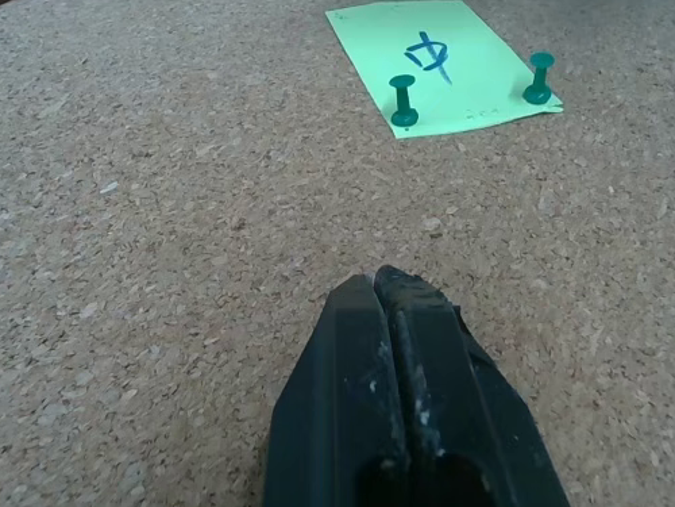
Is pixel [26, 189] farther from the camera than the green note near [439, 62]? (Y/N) N
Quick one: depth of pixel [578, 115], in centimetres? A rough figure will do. Looks like 15 centimetres.
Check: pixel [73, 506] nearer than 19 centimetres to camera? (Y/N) Y
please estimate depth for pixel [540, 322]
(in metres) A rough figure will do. Estimated at 0.11 metres.
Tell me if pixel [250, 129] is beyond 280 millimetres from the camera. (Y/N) N
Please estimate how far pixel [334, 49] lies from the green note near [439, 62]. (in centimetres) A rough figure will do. My estimate is 3 centimetres.
